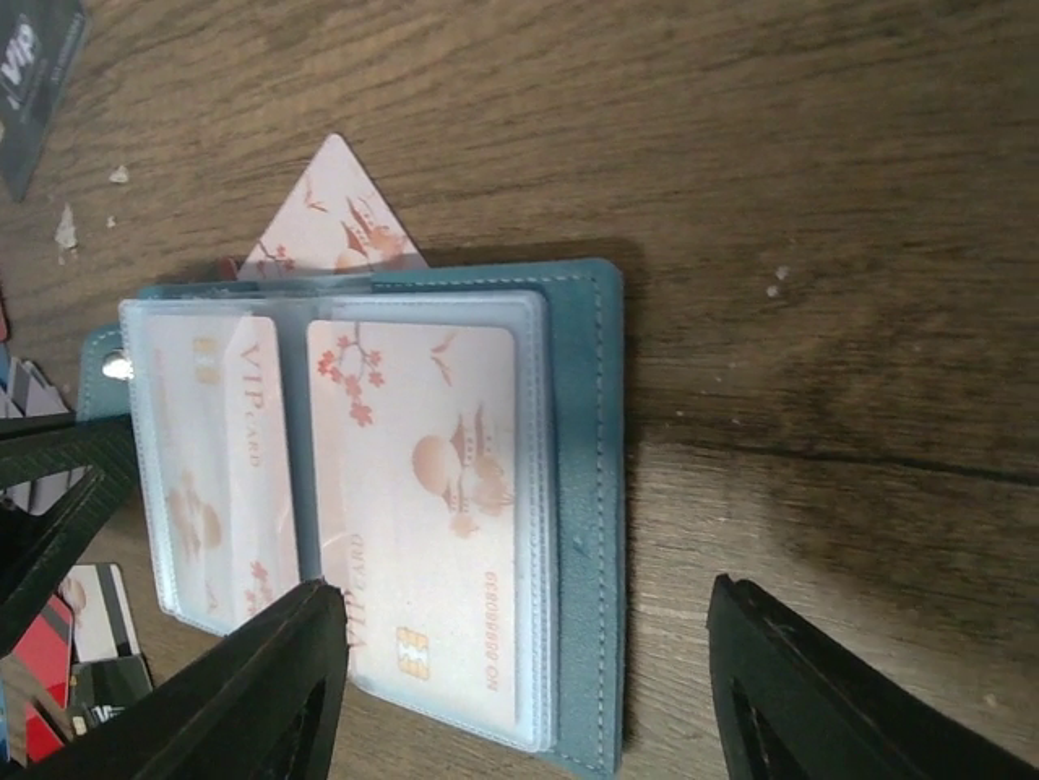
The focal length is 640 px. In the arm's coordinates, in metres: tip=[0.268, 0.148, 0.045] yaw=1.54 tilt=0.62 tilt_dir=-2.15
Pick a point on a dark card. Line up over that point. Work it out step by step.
Dark card: at (41, 31)
Spot straight below the gripper: (605, 557)
Offset right in the picture ≈ -0.209 m
Offset up in the picture ≈ 0.140 m
Picture right, in the arm's axes = (cos(yaw), sin(yaw)) = (cos(1.54), sin(1.54)) = (0.031, 1.000)
Picture up, in the arm's axes = (-sin(yaw), cos(yaw)) = (-1.000, 0.031)
Move = offset right × picture right + offset up × picture up = -0.209 × (0.031, 1.000) + 0.140 × (-1.000, 0.031) = (-0.146, -0.205) m
Goal = tip + move = (0.268, 0.148) + (-0.146, -0.205) = (0.122, -0.057) m
Length of the move = √((-0.146)² + (-0.205)²) = 0.252 m
Lined up to begin with (within 0.02 m)? 0.252 ≥ 0.02, so no
